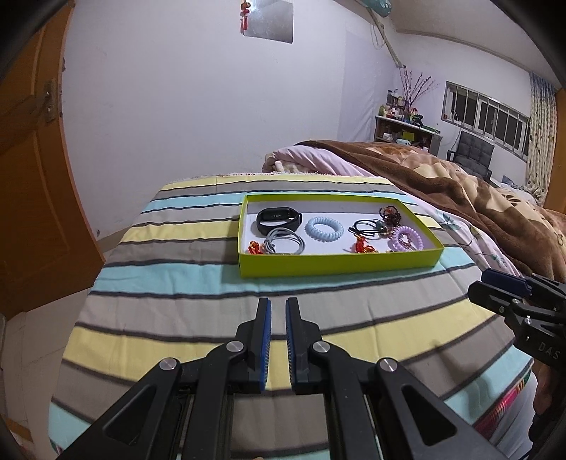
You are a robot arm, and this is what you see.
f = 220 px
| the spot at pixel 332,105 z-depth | 1.554m |
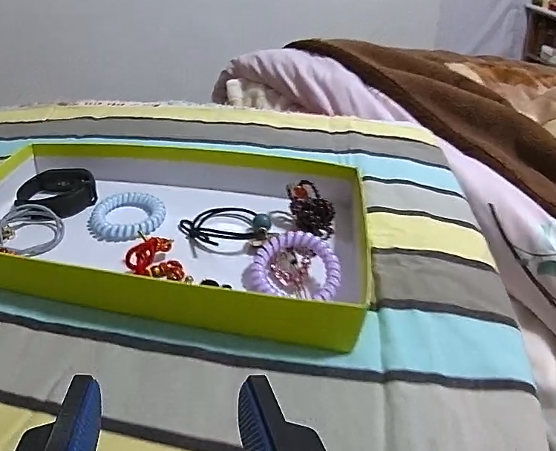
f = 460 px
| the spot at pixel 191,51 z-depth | 1.361m |
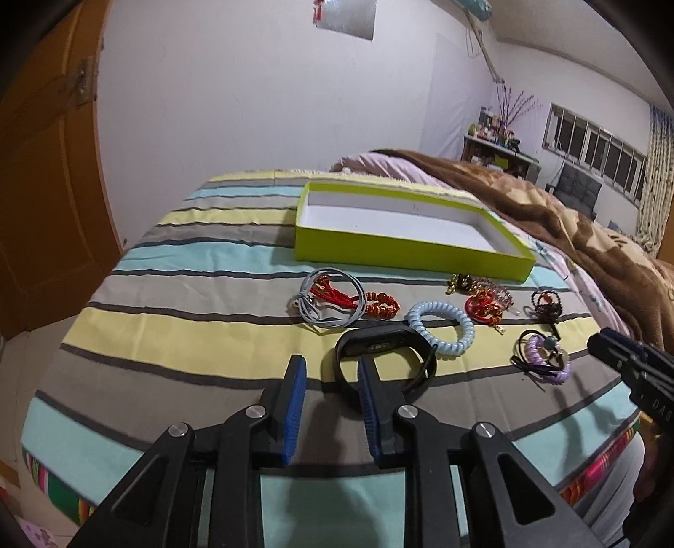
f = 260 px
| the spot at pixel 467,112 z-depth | 1.742m |
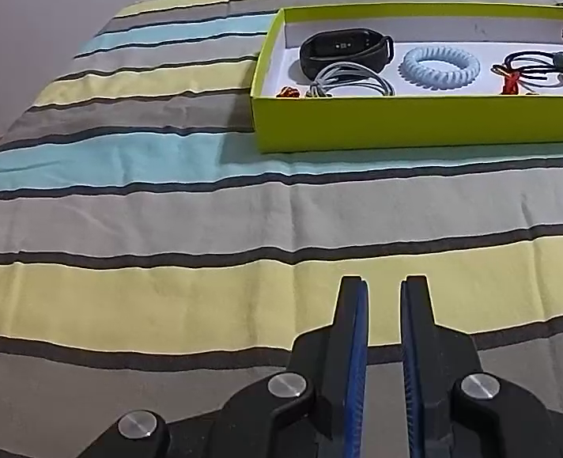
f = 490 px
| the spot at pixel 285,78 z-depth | 0.329m |
